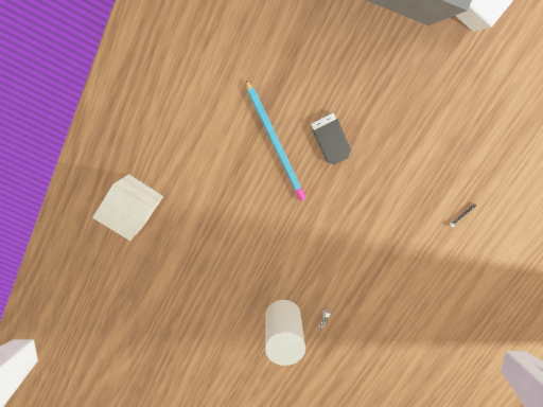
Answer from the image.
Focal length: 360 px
Compute the depth of the cylinder seen at (284, 333) in camera coordinates. 351 mm
What's the distance to the bolt seen at (325, 318) from the camera position? 407 mm
Looking at this photo, what's the depth of pixel (54, 73)? 959 mm
Compute the depth of the plug seen at (331, 139) in camera coordinates. 345 mm
Tell me if the block seen at (127, 207) is beyond 620 mm from the camera. True or false? False
distance camera the pencil seen at (275, 141) 346 mm
